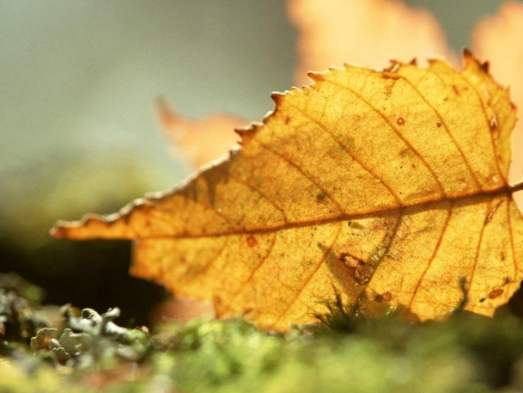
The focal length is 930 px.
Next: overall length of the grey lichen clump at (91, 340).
0.6 in
